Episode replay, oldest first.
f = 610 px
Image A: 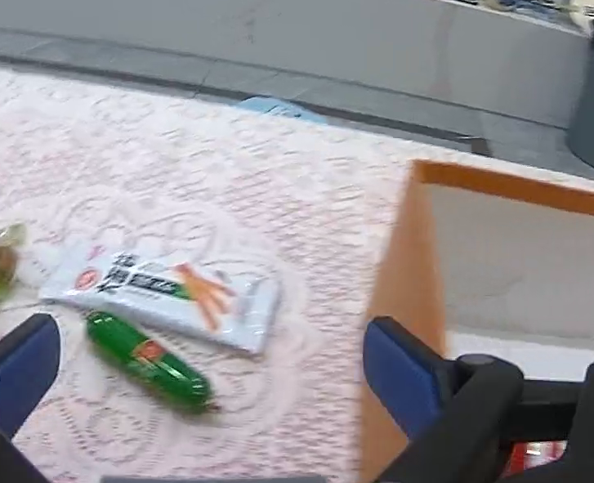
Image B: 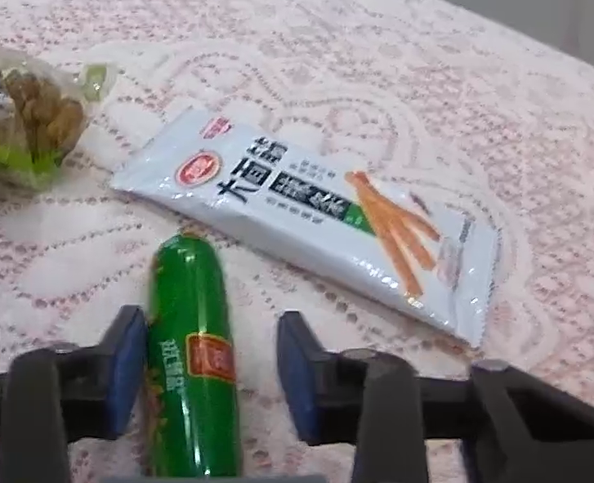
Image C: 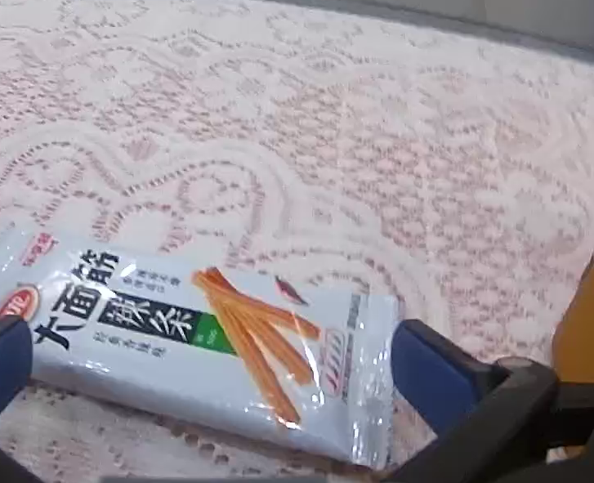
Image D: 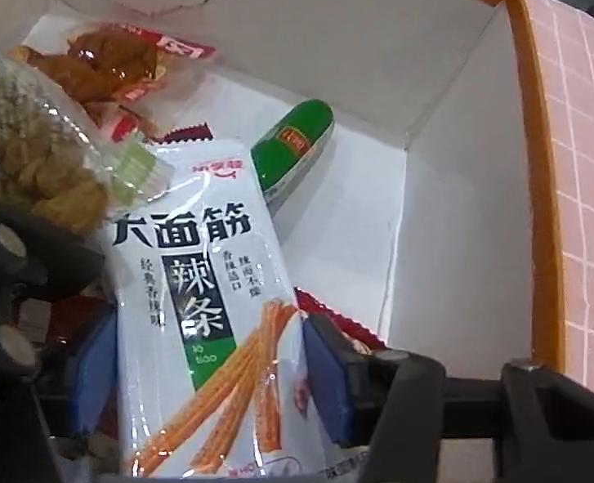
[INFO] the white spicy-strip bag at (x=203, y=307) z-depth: 142 mm.
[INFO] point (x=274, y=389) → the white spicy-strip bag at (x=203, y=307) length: 26 mm.
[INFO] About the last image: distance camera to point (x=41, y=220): 125 mm.
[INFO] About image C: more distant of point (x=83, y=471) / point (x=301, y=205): Point (x=301, y=205).
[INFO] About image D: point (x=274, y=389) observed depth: 135 mm.
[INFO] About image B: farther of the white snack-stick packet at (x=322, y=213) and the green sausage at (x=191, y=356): The white snack-stick packet.
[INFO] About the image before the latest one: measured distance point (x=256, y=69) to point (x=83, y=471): 231 mm.
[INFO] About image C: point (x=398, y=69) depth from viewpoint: 341 mm.
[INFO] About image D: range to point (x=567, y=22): 490 mm.
